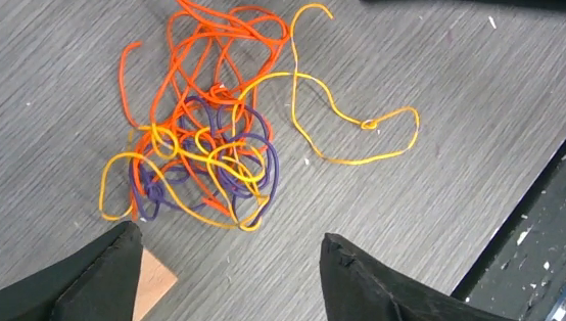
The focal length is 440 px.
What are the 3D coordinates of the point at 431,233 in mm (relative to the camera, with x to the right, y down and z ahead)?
(91, 45, 280)

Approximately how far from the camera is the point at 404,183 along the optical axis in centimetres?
27.5

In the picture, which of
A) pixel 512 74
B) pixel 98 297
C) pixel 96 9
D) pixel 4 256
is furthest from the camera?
pixel 512 74

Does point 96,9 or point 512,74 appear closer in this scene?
point 96,9

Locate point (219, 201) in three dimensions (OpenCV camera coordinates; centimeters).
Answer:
(-3.4, 2.2, 23.1)

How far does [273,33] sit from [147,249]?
0.444 ft

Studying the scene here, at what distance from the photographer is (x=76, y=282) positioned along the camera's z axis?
0.09 meters

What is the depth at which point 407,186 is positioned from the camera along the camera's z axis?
0.903 feet

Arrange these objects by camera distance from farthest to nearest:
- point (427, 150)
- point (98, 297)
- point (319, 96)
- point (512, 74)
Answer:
point (512, 74)
point (427, 150)
point (319, 96)
point (98, 297)

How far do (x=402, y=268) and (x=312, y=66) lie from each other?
13.1 centimetres

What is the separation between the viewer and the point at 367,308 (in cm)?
9.6

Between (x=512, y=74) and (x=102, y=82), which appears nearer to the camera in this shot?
(x=102, y=82)

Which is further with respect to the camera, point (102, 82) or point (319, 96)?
point (319, 96)

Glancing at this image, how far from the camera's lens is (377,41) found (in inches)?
10.71

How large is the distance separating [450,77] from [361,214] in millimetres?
105

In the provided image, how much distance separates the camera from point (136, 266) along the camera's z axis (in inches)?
5.43

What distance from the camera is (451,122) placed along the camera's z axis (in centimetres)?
28.9

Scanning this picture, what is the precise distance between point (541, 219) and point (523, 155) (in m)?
0.04

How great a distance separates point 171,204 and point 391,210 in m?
0.13

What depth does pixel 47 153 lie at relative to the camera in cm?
20.3

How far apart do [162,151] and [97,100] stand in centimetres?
4.1

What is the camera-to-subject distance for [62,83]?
0.21 m

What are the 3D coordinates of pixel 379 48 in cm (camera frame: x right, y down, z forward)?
(5.6, -6.6, 27.2)
